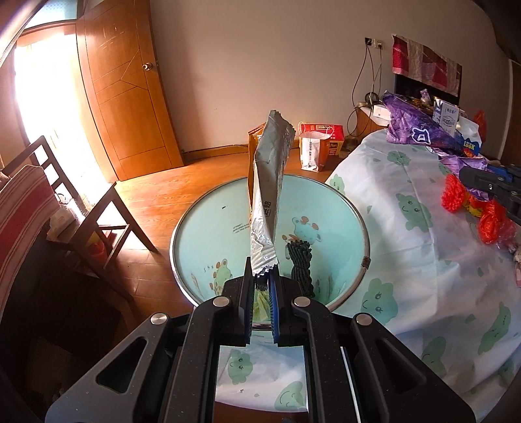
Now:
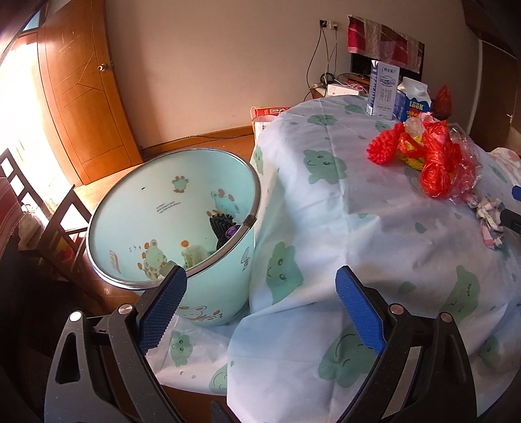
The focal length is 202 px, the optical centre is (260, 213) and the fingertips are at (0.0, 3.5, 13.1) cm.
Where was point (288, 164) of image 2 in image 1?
[383, 205]
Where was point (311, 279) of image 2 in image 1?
[405, 313]
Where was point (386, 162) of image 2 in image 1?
[456, 210]
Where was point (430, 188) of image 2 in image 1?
[485, 236]
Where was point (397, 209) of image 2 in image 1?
[467, 257]
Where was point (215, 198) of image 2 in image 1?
[295, 224]
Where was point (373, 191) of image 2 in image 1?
[451, 240]
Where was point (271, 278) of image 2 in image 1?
[366, 309]
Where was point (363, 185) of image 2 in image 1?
[444, 234]
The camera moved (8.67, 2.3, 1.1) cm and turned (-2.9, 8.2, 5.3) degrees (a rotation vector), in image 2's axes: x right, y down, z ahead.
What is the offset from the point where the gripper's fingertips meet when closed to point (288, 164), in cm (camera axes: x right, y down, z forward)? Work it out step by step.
Match in image 1: (383, 205)
Lens distortion: too large to triangulate
Estimated depth ≈ 22.5 cm
Right of the camera ≈ 3.2 cm
Down from the camera ≈ -5.7 cm
Offset = (right, down, depth) - fingertips = (3.2, -5.7, 22.5) - (0.0, 3.5, 13.1) = (3.2, -9.2, 9.4) cm
Between the fingers? no
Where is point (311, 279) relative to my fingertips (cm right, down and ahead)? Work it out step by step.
Match in image 1: (405, 313)
Lens distortion: too large to triangulate
Estimated depth ≈ 15.1 cm
Right of the camera ≈ 4.0 cm
Down from the camera ≈ 5.2 cm
Offset = (right, down, depth) - fingertips = (4.0, 5.2, 15.1) - (0.0, 3.5, 13.1) = (4.0, 1.7, 2.0) cm
Between the fingers? no
